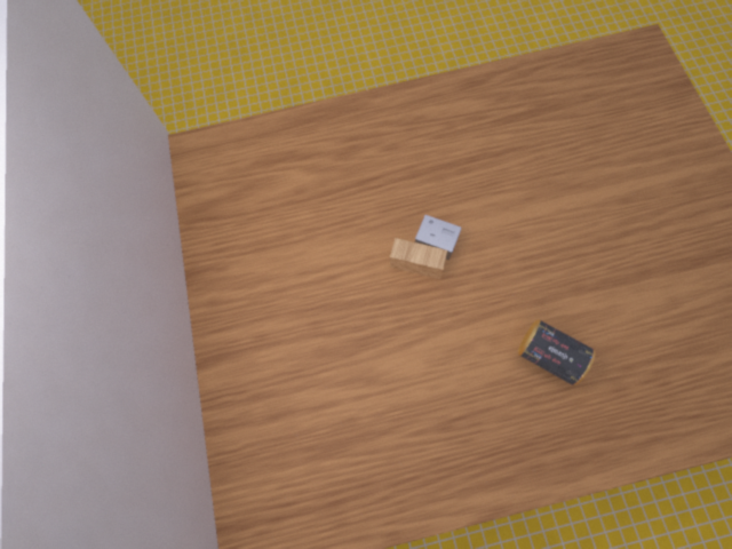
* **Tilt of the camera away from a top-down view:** 20 degrees
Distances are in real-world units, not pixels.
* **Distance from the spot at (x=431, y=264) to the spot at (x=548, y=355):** 258 mm
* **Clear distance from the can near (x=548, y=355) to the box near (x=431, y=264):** 190 mm
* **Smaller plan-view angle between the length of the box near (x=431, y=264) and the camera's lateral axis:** 15 degrees
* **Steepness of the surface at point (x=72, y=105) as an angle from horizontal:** 90 degrees
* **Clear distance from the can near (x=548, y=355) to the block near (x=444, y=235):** 197 mm
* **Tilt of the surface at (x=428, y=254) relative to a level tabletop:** 0 degrees
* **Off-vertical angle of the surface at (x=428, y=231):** 89 degrees
